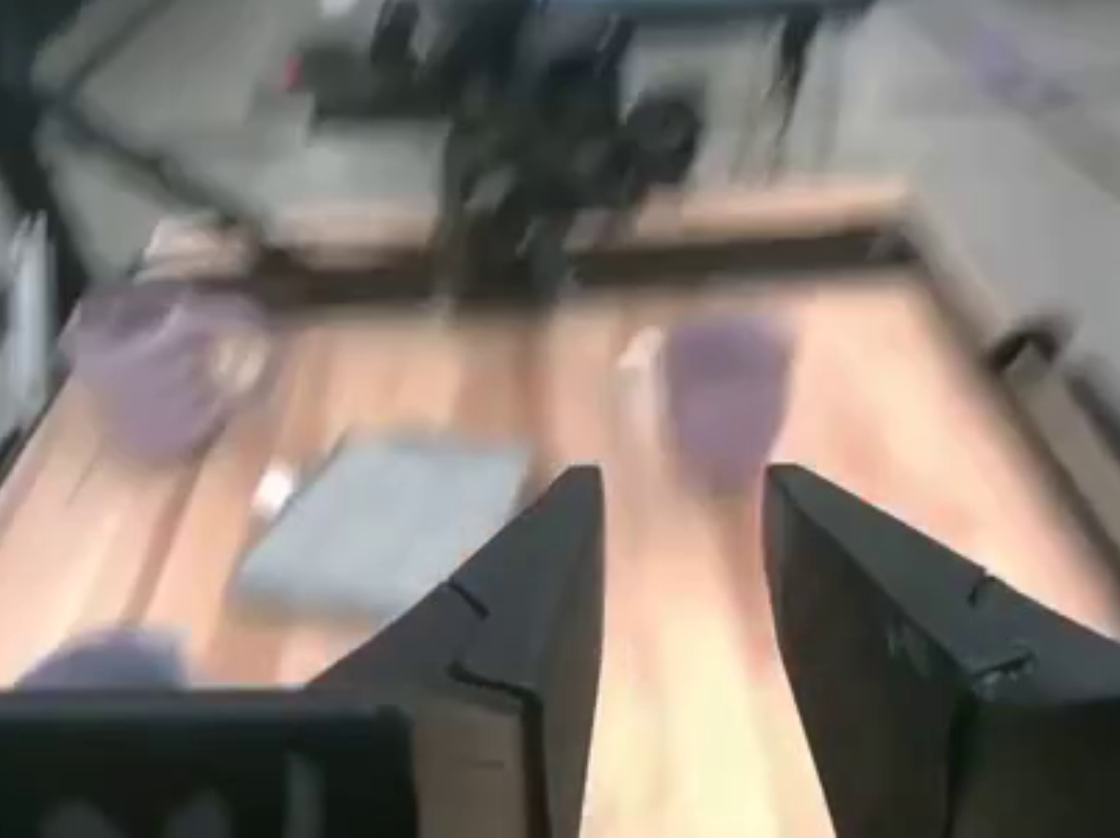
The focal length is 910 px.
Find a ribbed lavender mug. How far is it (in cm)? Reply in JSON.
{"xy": [162, 341], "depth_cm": 60.3}
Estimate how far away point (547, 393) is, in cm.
70.0
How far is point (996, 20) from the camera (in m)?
3.83
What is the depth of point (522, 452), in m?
0.62
